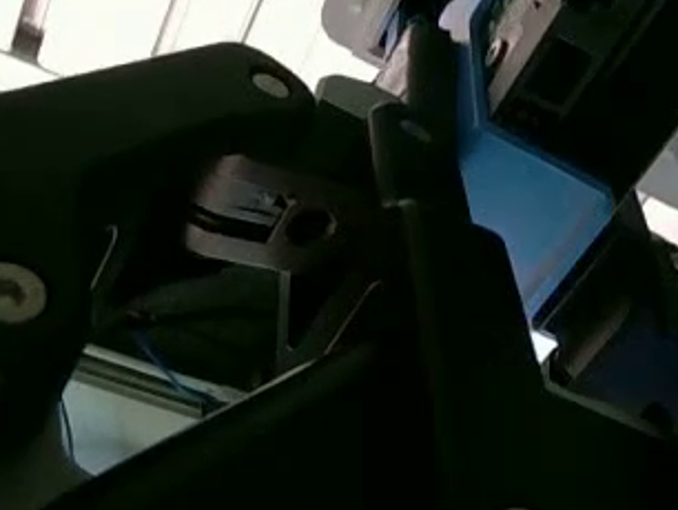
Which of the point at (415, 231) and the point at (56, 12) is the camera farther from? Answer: The point at (56, 12).
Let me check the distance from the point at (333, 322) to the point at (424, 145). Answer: Approximately 25 mm.
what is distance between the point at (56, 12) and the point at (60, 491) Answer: Approximately 231 mm.
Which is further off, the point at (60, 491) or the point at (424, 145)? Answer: The point at (424, 145).
